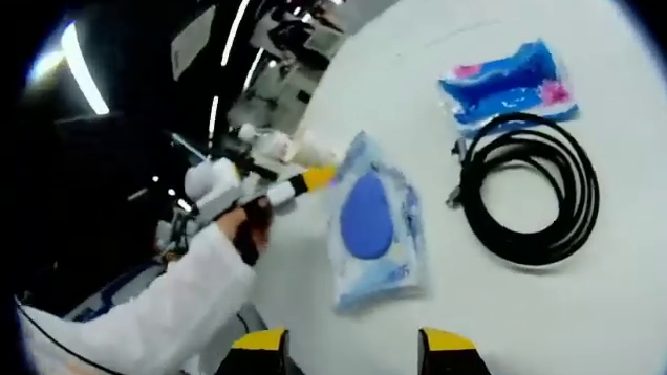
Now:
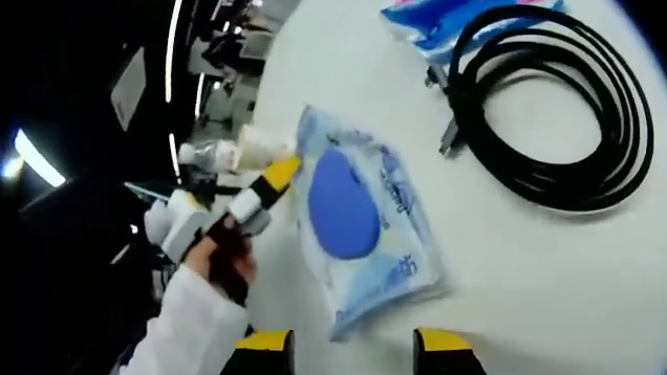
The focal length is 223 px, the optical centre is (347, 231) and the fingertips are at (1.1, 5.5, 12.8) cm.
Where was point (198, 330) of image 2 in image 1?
[215, 282]
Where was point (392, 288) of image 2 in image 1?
[388, 283]
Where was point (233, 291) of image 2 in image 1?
[247, 257]
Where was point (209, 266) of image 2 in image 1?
[236, 232]
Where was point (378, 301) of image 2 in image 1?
[374, 289]
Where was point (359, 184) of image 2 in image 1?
[385, 207]
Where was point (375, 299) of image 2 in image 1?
[373, 288]
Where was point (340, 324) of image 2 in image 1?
[342, 302]
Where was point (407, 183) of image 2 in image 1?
[418, 217]
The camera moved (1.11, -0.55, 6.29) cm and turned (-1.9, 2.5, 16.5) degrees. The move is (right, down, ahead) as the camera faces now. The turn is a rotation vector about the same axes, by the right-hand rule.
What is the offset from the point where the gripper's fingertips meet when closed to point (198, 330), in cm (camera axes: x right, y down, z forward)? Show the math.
Match in image 1: (215, 282)
Lens distortion: too large to triangulate
Depth ≈ 15.7 cm
Right of the camera ≈ -13.9 cm
Down from the camera ≈ 9.3 cm
From the fingertips = (right, down, depth) - fingertips = (-13.9, 9.3, 15.7) - (1.1, 5.5, 12.8) = (-15.0, 3.8, 2.9) cm
Would closing now pinch that exact spot? no
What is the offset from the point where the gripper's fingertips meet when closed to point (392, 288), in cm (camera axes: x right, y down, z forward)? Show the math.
Match in image 1: (388, 283)
Lens distortion: small
With the camera's turn undone = (388, 283) rotated by (1.9, -2.5, -16.5) degrees = (390, 263)
Parallax in y = 263 - 288 = -25 px
Pixels from centre = 263 - 231 = 32 px
Depth = (focal length · move down - pixels from centre · move ahead) / parallax = (223 · (-0.55) - 32 · 6.29) / (-25) = (-122.65 - 201.28) / (-25) = -323.93 / (-25) = 13.0 cm
Right of the camera ≈ 2.7 cm
Down from the camera ≈ 3.5 cm
From the fingertips = (right, down, depth) - fingertips = (2.7, 3.5, 13.0) - (1.1, 5.5, 12.8) = (1.6, -2.0, 0.2) cm
Would closing now pinch that exact spot? no
